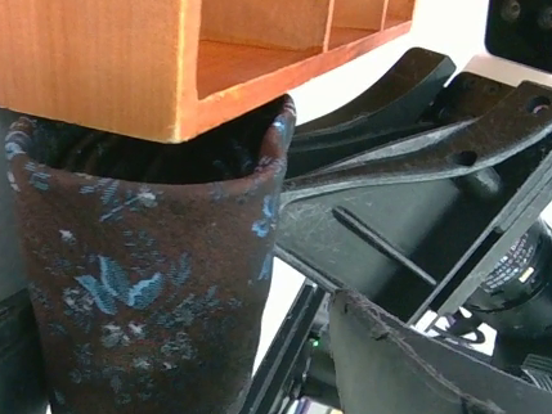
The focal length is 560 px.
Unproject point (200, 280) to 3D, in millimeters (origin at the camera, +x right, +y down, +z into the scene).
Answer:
(-14, 13, 99)

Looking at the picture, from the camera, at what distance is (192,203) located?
0.091 meters

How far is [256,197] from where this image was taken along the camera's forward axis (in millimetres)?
100

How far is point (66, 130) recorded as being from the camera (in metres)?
0.115

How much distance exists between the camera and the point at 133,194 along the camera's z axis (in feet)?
0.287

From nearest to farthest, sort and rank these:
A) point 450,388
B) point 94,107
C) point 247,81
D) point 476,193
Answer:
point 450,388 < point 94,107 < point 247,81 < point 476,193

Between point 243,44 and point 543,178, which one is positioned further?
point 543,178

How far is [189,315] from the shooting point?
0.102 m

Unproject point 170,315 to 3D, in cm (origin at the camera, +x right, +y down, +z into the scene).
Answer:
(-1.9, 2.0, 10.0)

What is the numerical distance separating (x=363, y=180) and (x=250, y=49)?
54mm

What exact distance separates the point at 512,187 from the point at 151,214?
150 mm

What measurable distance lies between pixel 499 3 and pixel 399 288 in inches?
5.02

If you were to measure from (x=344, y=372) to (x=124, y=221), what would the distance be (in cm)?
6.7

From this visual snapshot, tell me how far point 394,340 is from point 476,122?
12.3 cm

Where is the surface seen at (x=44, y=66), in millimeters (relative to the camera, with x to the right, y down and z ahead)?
(-45, -27, 104)

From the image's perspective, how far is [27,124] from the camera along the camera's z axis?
4.22 inches

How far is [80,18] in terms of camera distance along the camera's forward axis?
98mm

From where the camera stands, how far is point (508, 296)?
0.259 m

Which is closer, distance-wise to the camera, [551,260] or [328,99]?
[551,260]

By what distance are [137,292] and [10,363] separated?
35 mm

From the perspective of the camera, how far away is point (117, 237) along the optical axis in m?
0.090

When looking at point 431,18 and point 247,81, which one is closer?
point 247,81

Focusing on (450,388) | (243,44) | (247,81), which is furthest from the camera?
(243,44)
